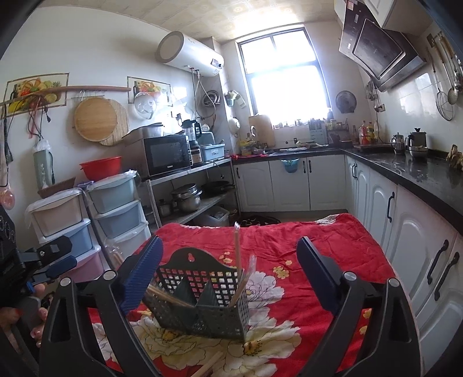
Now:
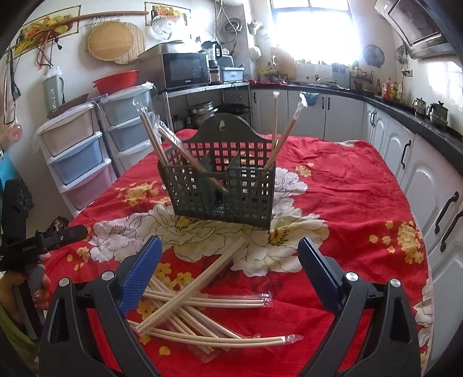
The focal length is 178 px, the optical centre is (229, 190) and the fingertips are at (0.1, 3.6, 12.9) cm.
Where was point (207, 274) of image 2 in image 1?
out of view
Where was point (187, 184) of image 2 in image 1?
[166, 309]
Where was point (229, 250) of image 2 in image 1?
[209, 361]
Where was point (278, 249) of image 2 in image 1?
[252, 359]
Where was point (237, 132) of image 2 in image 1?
[205, 263]
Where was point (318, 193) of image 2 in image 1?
[294, 298]
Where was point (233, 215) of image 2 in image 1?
[210, 332]
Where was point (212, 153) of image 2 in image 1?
[186, 279]
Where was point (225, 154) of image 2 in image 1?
[197, 280]
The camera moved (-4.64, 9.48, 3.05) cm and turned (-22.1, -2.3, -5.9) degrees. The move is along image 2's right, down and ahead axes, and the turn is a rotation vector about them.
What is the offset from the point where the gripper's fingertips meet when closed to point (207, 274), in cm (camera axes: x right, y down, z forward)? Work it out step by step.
In image 1: out of view, so can't triangulate
Depth by eye ≈ 20.3 cm
Right of the camera ≈ -2.8 cm
Down from the camera ≈ 10.3 cm
Offset = (right, down, depth) - fingertips = (-2.8, 10.3, 20.3) - (0.1, 3.6, 12.9) = (-2.9, 6.7, 7.4) cm
Between the fingers? no
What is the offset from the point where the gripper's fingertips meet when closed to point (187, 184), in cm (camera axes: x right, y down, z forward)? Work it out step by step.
In image 1: (166, 309)
Lens distortion: too large to triangulate
Depth by eye ≈ 26.5 cm
Right of the camera ≈ -6.4 cm
Down from the camera ≈ -1.0 cm
Offset = (right, down, depth) - fingertips = (-6.4, -1.0, 26.5) - (0.1, 3.6, 12.9) = (-6.5, -4.6, 13.6) cm
Between the fingers? no
